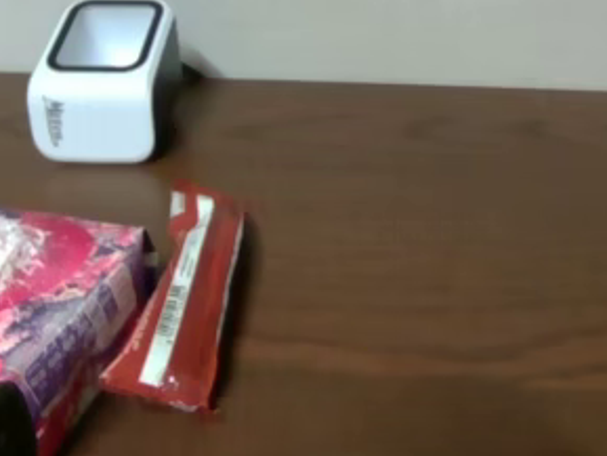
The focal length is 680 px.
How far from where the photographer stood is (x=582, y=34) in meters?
0.551

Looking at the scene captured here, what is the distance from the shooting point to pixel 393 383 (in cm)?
32.0

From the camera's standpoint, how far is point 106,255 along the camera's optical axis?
1.049 feet

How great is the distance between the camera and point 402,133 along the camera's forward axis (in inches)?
20.61

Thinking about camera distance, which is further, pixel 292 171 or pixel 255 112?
pixel 255 112

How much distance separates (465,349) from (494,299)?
1.66 inches

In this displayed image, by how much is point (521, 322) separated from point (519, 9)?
1.023 feet

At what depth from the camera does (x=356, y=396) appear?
0.316 m

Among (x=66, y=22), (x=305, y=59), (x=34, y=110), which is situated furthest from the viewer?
(x=305, y=59)

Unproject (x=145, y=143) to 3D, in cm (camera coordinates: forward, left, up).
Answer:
(48.3, 10.8, 5.9)

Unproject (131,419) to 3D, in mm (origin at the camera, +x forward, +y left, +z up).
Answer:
(312, 74, -83)

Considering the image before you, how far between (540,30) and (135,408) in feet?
1.442

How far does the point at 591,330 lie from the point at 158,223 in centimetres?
26.0

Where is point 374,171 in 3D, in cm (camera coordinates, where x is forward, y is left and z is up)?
(47.9, -5.2, 4.0)

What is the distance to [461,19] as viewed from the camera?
0.558 m

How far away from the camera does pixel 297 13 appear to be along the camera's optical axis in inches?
22.66

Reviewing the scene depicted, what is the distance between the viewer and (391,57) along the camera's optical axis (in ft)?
1.925

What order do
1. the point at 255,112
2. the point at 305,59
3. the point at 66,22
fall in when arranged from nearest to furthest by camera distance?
1. the point at 66,22
2. the point at 255,112
3. the point at 305,59

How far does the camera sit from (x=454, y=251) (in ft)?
1.311

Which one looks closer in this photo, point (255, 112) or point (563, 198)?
point (563, 198)

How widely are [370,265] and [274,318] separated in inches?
2.63

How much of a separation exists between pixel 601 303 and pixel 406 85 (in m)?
0.304

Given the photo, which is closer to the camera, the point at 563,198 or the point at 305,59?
the point at 563,198
